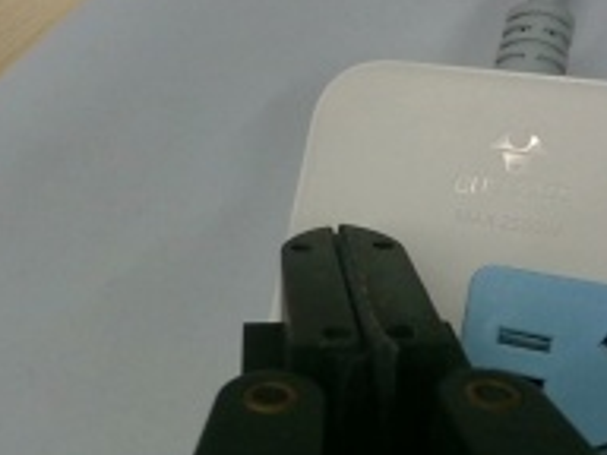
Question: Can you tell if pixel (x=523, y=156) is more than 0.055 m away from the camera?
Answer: yes

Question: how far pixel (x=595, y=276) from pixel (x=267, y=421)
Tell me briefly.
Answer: ~0.064 m

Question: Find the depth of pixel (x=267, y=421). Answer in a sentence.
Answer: I'd say 0.067 m.

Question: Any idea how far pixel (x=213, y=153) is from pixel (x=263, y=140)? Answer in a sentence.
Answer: I'd say 0.012 m.

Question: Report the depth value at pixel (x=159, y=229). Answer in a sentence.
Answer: It's 0.158 m away.

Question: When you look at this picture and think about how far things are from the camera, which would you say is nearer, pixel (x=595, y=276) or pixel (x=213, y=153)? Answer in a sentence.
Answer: Pixel (x=595, y=276) is in front.

